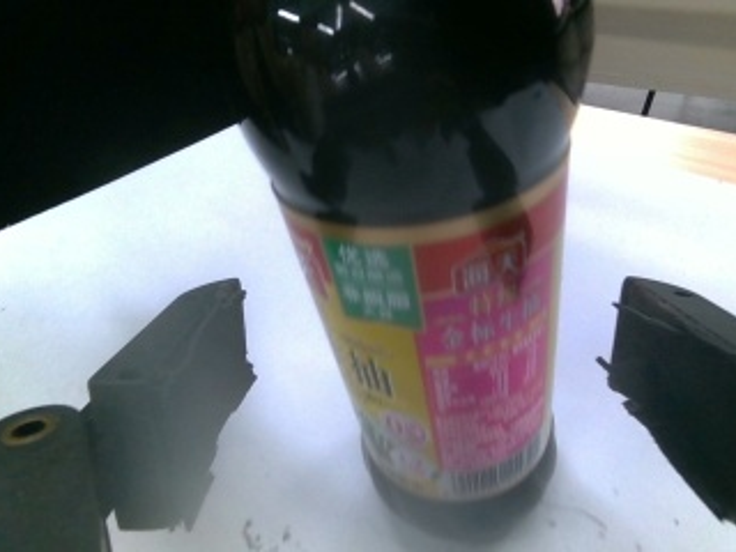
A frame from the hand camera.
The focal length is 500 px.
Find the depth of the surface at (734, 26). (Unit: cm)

The range from the camera to the surface at (734, 26) is 106.2 cm.

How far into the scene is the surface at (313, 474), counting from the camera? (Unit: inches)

Looking through the camera, the surface at (313, 474) is about 7.7 in away.

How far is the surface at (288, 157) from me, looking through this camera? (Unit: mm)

Along the camera's viewing axis, the surface at (288, 157) is 80 mm out.

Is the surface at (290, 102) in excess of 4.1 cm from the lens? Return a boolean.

true

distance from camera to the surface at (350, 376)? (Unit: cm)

The camera sees the surface at (350, 376) at a depth of 12.3 cm.

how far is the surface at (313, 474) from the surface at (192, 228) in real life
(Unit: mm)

Going straight from the surface at (192, 228) to the surface at (313, 474) covers 228 mm.

